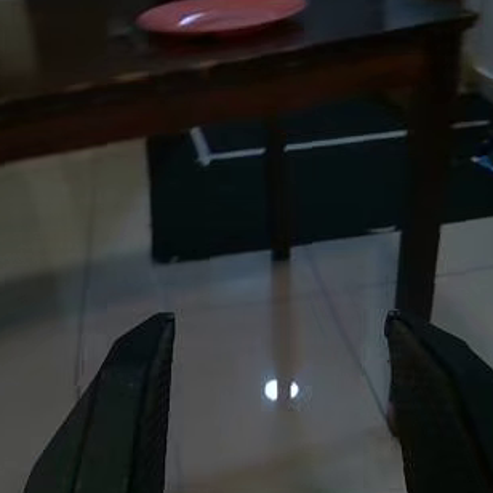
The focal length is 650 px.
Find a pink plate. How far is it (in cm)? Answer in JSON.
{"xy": [239, 10], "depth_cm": 80.3}
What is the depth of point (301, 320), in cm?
131.4
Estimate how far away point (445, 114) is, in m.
0.758
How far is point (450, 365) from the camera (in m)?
0.088
